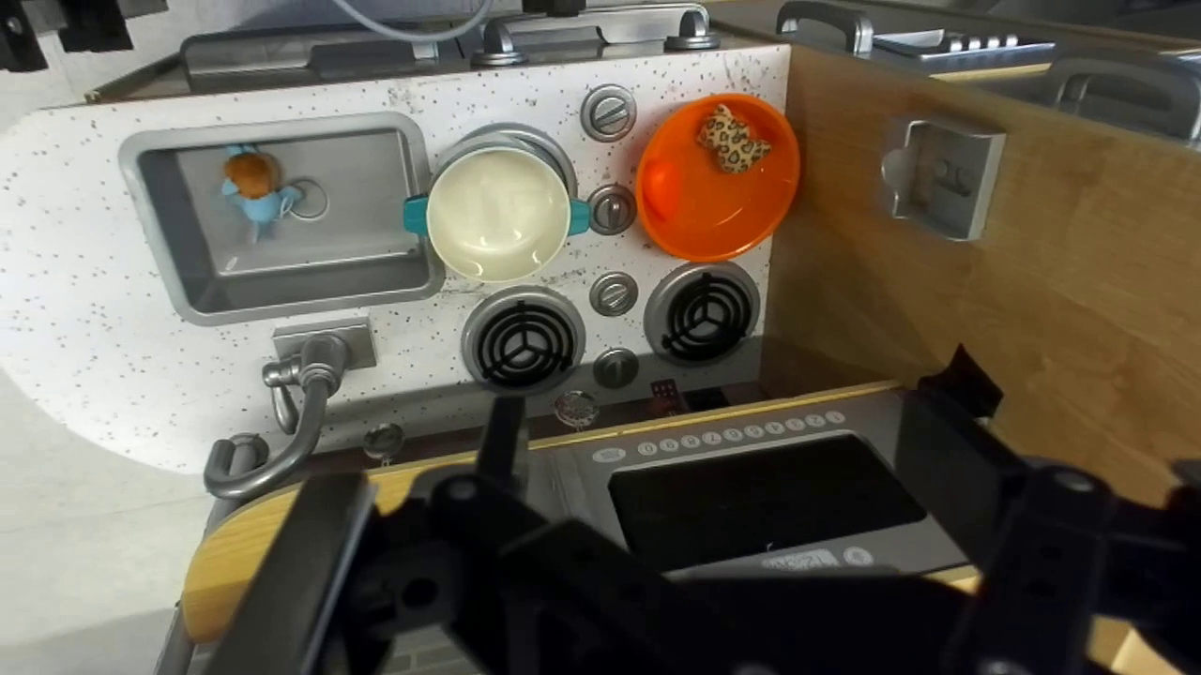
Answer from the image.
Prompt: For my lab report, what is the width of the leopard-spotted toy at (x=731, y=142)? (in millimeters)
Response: around 42 mm

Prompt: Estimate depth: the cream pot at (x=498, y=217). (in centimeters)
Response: around 64.7 cm

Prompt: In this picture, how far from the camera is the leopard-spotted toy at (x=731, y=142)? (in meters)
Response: around 0.655 m

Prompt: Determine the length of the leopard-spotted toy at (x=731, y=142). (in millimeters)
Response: around 66 mm

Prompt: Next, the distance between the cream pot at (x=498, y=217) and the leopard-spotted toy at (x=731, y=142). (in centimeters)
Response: around 23.2 cm

